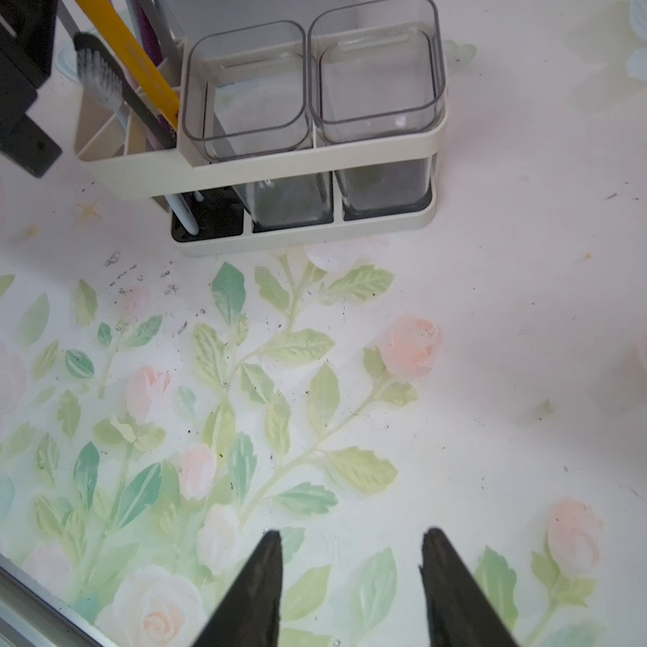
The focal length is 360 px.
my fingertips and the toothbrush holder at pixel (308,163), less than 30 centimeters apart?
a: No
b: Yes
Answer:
b
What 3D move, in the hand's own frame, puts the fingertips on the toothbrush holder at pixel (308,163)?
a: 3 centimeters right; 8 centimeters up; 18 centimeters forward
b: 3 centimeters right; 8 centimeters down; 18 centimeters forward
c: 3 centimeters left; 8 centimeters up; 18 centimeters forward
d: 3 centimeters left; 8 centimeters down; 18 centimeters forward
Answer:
c
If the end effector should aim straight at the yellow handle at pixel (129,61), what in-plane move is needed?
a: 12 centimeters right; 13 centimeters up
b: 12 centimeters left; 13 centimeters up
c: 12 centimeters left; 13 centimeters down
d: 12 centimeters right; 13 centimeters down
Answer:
b
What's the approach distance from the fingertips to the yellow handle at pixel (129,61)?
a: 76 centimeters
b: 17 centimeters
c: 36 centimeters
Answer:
b
